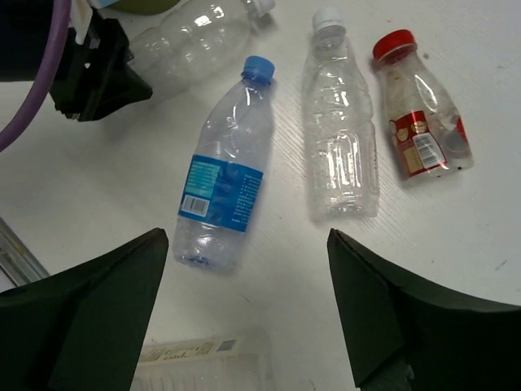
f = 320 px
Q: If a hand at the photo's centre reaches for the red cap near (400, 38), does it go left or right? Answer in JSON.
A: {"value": "right"}
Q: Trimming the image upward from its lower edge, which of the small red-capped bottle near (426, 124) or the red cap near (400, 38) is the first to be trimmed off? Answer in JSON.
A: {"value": "the small red-capped bottle"}
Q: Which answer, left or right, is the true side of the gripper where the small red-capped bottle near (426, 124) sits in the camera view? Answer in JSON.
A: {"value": "right"}
